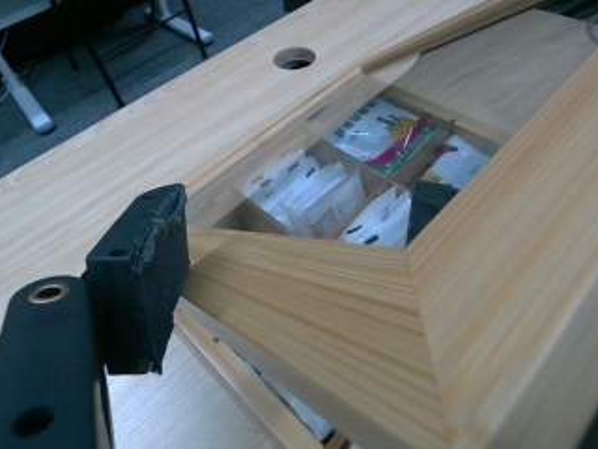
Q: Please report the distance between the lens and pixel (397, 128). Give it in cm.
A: That's 28.8 cm.
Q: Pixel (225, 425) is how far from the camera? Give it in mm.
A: Close to 239 mm.
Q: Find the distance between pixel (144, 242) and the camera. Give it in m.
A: 0.083 m or so.
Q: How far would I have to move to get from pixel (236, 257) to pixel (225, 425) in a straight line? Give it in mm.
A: I'd say 165 mm.
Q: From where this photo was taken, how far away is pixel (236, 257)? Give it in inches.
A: It's about 4.7 in away.
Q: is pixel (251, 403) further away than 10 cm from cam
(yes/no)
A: Yes
